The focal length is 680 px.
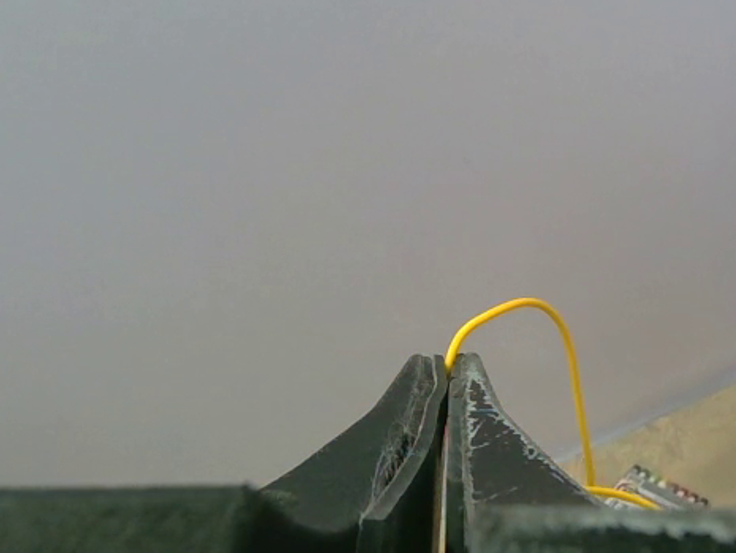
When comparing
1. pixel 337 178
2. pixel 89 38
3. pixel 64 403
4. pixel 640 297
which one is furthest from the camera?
pixel 640 297

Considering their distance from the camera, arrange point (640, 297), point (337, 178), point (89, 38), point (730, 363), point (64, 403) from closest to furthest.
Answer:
point (89, 38)
point (337, 178)
point (64, 403)
point (640, 297)
point (730, 363)

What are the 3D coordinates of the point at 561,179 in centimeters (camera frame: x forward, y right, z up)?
(63.5, 18.7, 9.3)

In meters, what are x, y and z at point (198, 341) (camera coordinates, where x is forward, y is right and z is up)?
(0.627, -0.143, -0.056)

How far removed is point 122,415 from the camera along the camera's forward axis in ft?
2.125

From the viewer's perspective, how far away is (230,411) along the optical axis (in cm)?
67.1

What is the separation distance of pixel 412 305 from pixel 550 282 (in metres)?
0.151

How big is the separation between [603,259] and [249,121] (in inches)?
15.31

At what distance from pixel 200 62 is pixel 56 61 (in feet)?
0.293

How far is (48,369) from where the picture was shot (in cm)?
60.7

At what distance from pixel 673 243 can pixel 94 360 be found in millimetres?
580

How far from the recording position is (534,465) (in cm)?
8.3

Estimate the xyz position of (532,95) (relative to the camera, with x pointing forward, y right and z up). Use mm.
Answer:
(584, 146, 160)

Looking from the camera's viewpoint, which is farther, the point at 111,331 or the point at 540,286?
the point at 540,286

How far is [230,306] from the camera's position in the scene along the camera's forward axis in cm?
61.7

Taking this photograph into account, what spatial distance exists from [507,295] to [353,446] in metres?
0.611

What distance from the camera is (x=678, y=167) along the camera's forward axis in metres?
0.665

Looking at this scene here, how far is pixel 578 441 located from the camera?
0.825 metres

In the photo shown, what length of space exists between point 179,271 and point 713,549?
582 mm

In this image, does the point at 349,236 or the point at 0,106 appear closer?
the point at 0,106

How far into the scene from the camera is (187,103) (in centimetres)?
51.9

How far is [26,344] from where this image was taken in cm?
59.1
